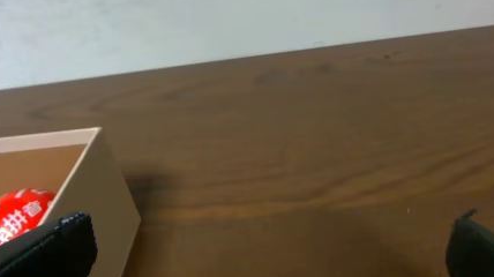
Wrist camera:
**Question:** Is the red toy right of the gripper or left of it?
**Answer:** Left

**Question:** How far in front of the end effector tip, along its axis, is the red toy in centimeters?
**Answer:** 11.8 centimetres

